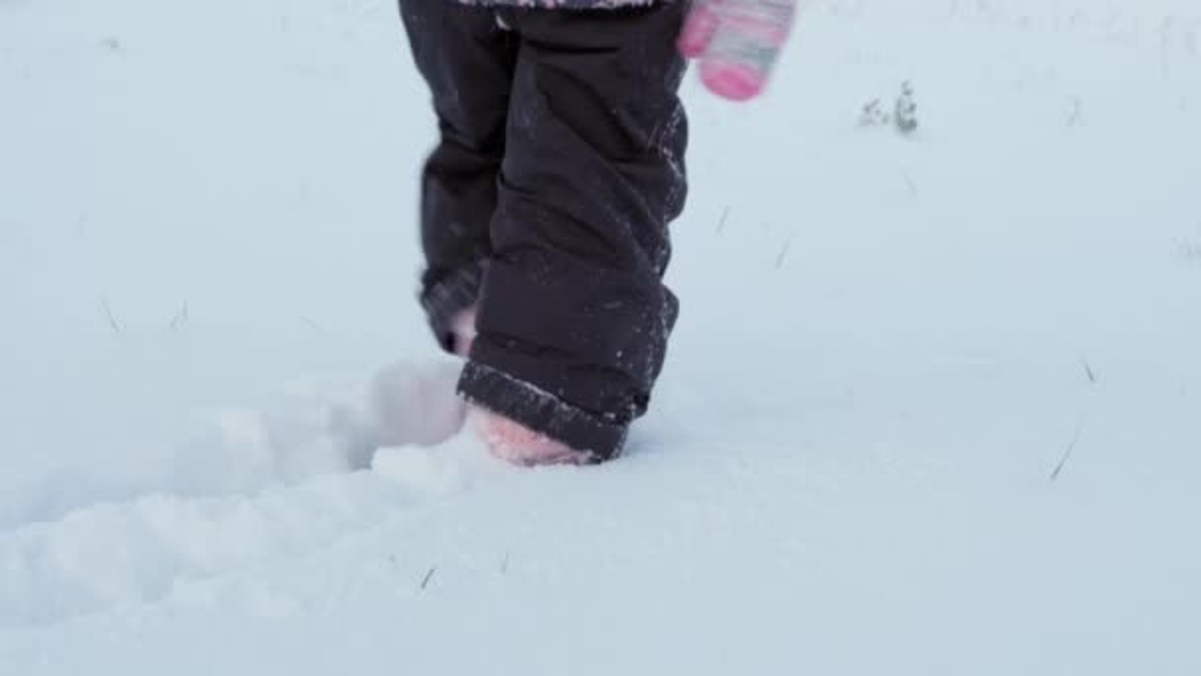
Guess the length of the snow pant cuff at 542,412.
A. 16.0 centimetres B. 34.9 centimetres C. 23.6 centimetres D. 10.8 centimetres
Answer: A
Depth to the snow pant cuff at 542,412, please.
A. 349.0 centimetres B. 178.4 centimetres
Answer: B
